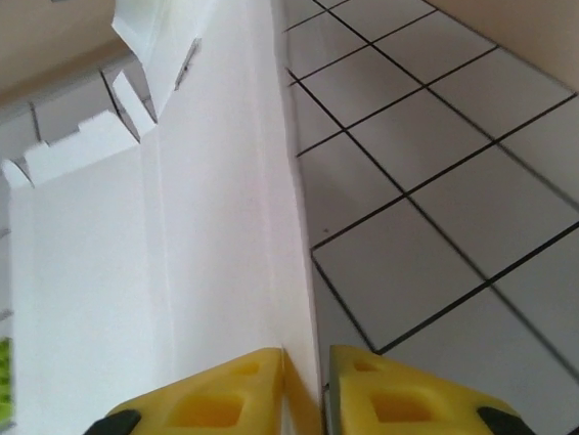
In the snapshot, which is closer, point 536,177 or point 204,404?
point 204,404

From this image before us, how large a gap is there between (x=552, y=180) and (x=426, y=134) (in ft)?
0.377

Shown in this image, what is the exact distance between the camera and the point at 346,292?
0.315 metres

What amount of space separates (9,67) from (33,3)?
100 millimetres

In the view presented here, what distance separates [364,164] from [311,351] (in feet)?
1.048

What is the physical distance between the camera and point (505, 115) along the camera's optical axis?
37.9 centimetres

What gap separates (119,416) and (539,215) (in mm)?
343

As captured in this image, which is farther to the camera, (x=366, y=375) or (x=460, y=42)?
(x=460, y=42)

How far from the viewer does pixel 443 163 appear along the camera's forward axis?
14.30 inches

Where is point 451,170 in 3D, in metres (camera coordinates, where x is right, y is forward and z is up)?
(0.145, 0.357, 0.042)

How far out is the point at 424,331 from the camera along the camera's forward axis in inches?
11.32

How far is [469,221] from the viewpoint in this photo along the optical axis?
0.327 metres

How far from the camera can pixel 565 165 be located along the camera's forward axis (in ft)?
1.107

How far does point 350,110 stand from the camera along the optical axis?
423 millimetres

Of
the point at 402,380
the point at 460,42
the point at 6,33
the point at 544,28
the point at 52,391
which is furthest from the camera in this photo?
the point at 6,33

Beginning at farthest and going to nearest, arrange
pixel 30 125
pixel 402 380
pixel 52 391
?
1. pixel 30 125
2. pixel 52 391
3. pixel 402 380

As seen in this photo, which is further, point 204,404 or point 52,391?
point 52,391

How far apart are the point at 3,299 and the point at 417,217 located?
1.255 feet

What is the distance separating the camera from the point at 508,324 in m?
0.278

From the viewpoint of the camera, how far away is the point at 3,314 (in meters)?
0.365

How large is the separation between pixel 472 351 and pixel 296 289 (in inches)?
9.43

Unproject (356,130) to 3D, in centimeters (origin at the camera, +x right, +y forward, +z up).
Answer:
(6.7, 40.6, 8.7)

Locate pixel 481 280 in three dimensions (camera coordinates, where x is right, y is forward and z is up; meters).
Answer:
(0.144, 0.299, -0.048)
